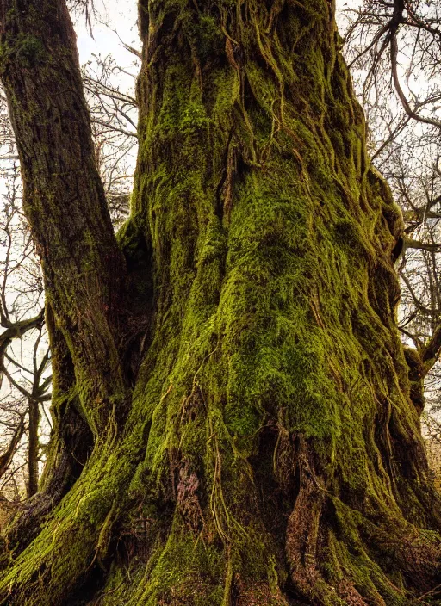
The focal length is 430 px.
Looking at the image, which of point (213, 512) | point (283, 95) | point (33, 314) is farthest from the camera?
point (33, 314)

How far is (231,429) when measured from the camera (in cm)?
209

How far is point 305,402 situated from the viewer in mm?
2100

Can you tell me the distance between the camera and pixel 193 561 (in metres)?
1.87

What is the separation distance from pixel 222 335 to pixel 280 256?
0.59 metres

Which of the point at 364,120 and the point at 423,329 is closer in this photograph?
the point at 364,120

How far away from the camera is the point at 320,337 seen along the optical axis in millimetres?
2332

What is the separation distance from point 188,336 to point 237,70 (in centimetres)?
189

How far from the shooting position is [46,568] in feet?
6.88

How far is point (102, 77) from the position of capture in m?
7.02

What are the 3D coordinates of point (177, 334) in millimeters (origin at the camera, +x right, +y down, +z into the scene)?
(-269, 194, 2658)

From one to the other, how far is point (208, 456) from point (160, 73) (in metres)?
2.72

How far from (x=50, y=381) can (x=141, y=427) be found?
16.2 ft

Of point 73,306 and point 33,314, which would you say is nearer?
point 73,306

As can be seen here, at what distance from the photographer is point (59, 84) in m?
2.72

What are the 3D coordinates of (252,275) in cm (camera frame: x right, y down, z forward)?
(18, -16, 243)

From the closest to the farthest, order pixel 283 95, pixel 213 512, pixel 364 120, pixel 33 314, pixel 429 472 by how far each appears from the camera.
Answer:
pixel 213 512 < pixel 429 472 < pixel 283 95 < pixel 364 120 < pixel 33 314

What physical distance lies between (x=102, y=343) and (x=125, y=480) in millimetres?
847

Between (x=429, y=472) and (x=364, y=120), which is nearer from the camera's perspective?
(x=429, y=472)

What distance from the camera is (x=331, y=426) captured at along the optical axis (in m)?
2.08

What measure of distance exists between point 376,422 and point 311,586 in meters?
1.03

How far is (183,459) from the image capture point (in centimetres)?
209

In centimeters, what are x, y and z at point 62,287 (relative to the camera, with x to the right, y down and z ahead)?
(-100, -10, 271)
